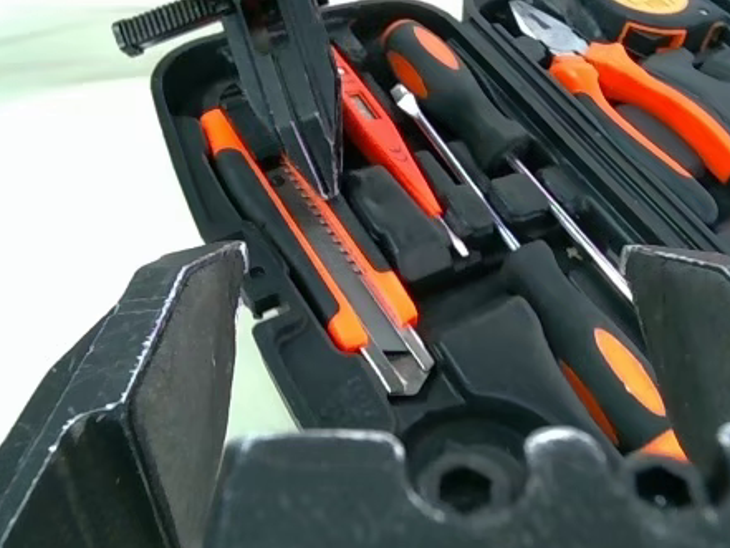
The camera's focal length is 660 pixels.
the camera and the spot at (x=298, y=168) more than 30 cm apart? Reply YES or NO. NO.
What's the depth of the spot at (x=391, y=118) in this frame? ~26.3 cm.
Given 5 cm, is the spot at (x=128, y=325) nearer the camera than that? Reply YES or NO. NO.
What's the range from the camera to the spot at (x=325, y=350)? ~19.7 cm.
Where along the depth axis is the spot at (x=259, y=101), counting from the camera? ~23.0 cm.
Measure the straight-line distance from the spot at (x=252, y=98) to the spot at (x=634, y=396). ~15.9 cm.
